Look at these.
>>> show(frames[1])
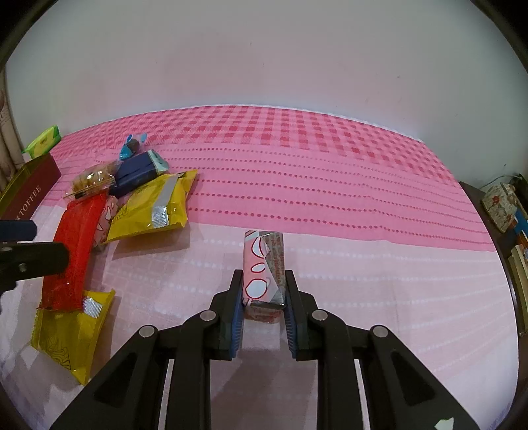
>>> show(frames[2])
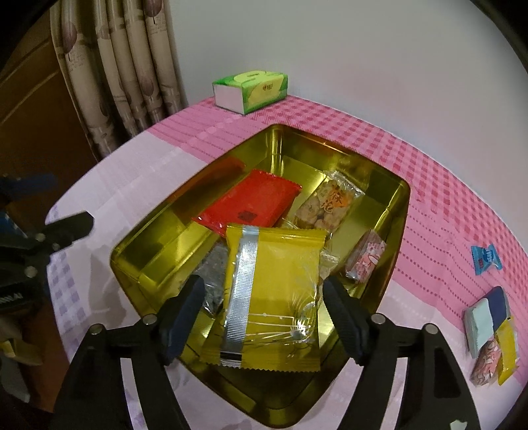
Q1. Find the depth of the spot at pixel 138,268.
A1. about 16.0 centimeters

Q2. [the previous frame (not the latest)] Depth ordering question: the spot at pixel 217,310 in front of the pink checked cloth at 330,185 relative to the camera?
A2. yep

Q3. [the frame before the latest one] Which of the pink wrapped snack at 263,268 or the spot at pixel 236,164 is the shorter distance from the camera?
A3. the pink wrapped snack at 263,268

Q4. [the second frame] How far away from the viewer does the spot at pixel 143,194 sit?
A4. about 23.3 centimeters

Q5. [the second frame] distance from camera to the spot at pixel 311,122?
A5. about 33.1 centimeters

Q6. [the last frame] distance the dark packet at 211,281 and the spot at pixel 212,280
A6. about 0.1 centimeters

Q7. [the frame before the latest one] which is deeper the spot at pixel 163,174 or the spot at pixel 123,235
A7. the spot at pixel 163,174

